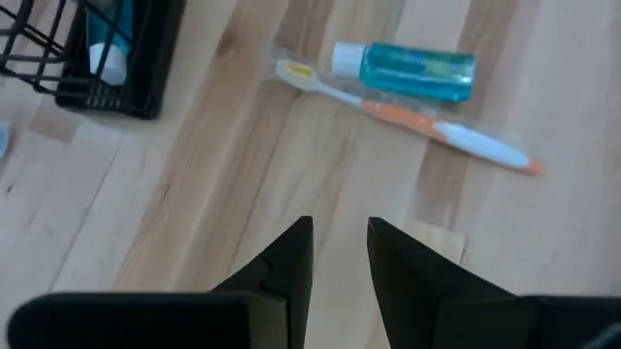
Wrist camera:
Which direction of camera yaw, left or right, would bring the teal bottle at [410, 72] closer to the middle of the image?
right
Turned upside down by a half turn, would the image show the teal bottle at [410, 72] in its left half?
yes
